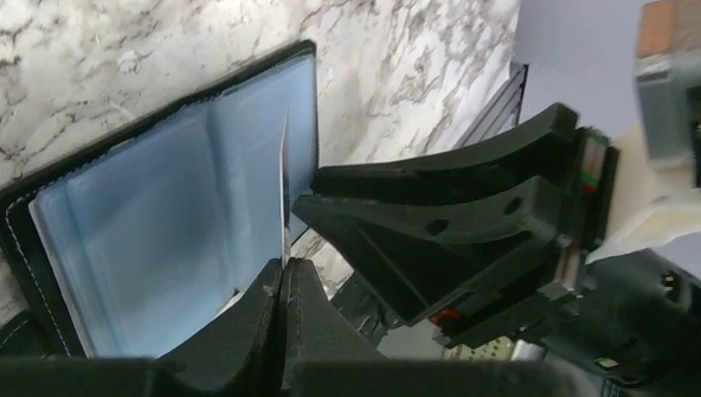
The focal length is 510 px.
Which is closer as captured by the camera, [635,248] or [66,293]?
[66,293]

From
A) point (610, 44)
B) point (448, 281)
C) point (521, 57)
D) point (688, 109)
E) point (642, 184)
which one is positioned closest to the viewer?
point (688, 109)

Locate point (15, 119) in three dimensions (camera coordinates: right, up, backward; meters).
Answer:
(-0.091, 0.022, -0.132)

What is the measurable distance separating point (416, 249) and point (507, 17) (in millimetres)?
426

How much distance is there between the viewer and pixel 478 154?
8.71 inches

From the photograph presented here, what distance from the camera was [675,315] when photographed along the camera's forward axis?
0.201 metres

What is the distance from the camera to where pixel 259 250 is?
0.240 metres

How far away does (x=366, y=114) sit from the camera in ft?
1.065

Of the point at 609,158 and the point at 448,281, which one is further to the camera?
the point at 448,281

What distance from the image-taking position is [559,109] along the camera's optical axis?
0.655 feet

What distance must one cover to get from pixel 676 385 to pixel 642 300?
0.037m

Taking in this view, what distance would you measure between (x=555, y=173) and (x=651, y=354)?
7.9 cm

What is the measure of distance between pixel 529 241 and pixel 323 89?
0.140 m

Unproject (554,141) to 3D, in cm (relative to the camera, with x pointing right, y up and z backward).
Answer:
(7.6, 2.1, -19.7)

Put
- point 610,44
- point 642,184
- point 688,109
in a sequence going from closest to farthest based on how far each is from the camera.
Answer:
point 688,109 < point 642,184 < point 610,44

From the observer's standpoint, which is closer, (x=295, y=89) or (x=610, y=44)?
(x=295, y=89)

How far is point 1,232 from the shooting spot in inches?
5.20

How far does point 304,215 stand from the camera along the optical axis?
0.247 meters

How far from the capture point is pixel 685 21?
15.1 cm

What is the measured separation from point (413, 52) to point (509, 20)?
26.4 centimetres

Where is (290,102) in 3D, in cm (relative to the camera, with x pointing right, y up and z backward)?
(-2.7, 4.3, -23.0)

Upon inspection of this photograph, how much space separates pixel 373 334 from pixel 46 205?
0.355 metres

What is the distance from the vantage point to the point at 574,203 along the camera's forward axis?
17.8 centimetres
